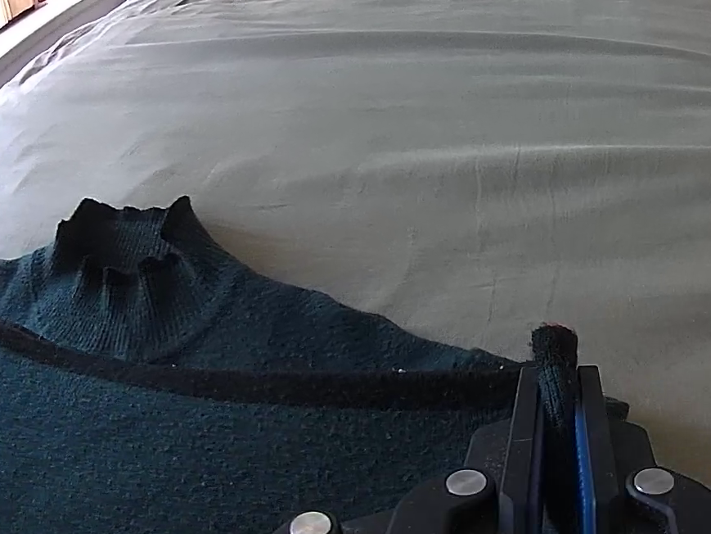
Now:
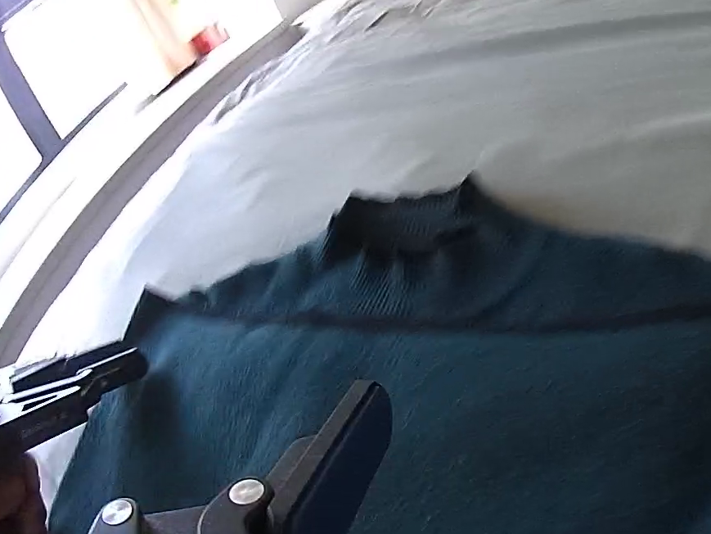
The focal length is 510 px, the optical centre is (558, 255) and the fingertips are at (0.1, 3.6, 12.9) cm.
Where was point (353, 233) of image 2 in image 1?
[78, 243]
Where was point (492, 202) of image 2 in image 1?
[199, 229]
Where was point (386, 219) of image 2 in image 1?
[109, 232]
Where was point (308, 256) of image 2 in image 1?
[41, 262]
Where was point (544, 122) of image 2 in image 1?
[291, 139]
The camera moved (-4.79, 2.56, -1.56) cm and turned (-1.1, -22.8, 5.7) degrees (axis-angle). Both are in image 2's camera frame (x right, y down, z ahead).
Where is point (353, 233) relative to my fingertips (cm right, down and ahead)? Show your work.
Match in image 1: (78, 243)
Lens distortion: too large to triangulate
Depth ≈ 30.8 cm
Right of the camera ≈ -13.2 cm
Down from the camera ≈ -1.4 cm
From the fingertips = (right, down, depth) - fingertips = (-13.2, -1.4, 30.8) - (0.1, 3.6, 12.9) = (-13.3, -5.0, 17.9) cm
Is that point where the fingertips would close? no
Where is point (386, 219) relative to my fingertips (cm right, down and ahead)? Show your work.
Match in image 1: (109, 232)
Lens distortion: too large to triangulate
Depth ≈ 31.0 cm
Right of the camera ≈ -10.9 cm
Down from the camera ≈ -2.2 cm
From the fingertips = (right, down, depth) - fingertips = (-10.9, -2.2, 31.0) - (0.1, 3.6, 12.9) = (-11.0, -5.8, 18.1) cm
Is that point where the fingertips would close? no
